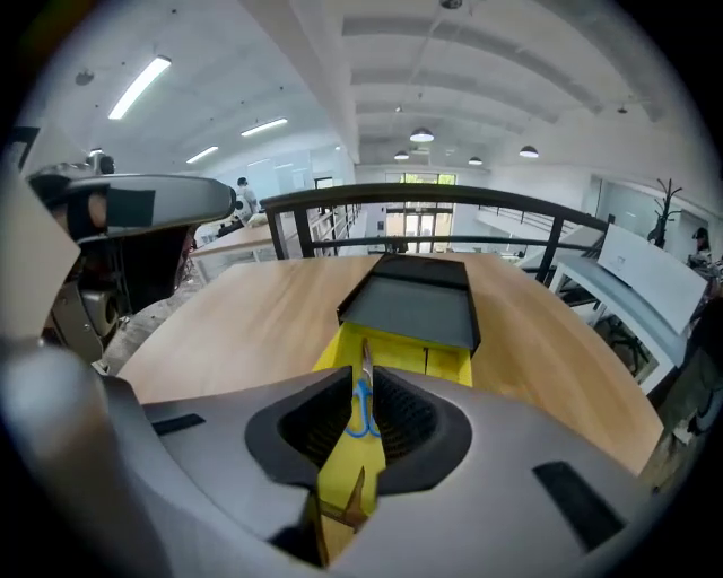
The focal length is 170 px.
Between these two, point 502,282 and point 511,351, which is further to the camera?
point 502,282

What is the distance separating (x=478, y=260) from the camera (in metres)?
0.564

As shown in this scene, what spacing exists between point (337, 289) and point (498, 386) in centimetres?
39.0

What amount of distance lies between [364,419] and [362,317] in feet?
0.454

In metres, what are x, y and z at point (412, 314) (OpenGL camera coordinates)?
(0.078, -0.044, -0.256)

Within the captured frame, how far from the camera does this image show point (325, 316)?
1.146 ft

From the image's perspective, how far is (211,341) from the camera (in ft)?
0.946

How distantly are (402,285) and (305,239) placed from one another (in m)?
0.551

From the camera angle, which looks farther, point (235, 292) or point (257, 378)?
point (235, 292)

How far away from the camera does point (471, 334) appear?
0.205 m

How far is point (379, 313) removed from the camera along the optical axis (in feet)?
0.865

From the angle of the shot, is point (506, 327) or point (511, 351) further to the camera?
point (506, 327)

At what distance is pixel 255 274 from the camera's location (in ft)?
1.821

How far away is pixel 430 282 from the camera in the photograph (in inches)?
12.68

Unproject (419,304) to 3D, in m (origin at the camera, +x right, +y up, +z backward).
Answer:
(0.095, -0.030, -0.276)

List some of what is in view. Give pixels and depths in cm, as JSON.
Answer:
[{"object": "scissors", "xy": [363, 410], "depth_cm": 18.5}]

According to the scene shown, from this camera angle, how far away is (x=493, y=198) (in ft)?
1.880

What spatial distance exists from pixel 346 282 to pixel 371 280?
5.30 inches
